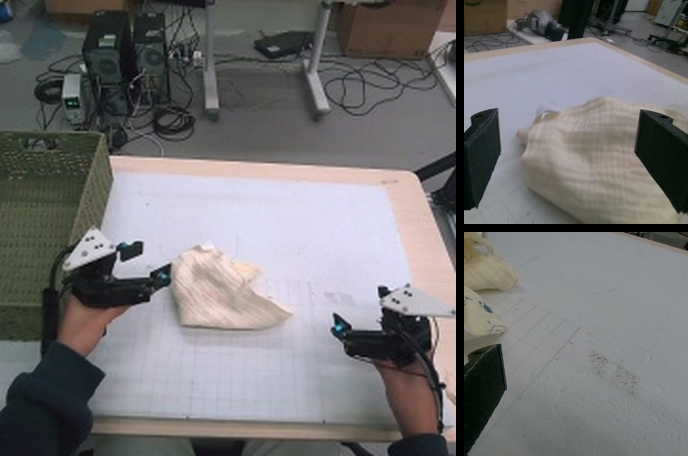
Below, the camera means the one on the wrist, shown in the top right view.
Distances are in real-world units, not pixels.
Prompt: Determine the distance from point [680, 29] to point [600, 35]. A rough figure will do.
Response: 193cm

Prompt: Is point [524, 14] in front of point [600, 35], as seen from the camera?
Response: yes

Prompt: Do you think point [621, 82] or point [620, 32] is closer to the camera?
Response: point [621, 82]

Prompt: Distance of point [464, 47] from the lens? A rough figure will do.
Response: 182cm

